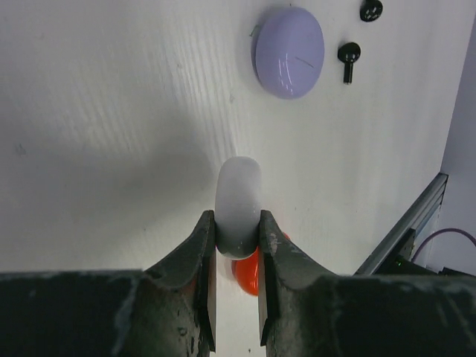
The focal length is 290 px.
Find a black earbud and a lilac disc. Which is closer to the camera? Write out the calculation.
Black earbud: at (372, 14), depth: about 22.2 cm
Lilac disc: at (290, 44), depth: about 15.2 cm
Compare the depths: 15.2 < 22.2
Answer: lilac disc
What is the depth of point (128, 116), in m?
0.121
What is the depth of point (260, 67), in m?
0.155
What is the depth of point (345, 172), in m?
0.280
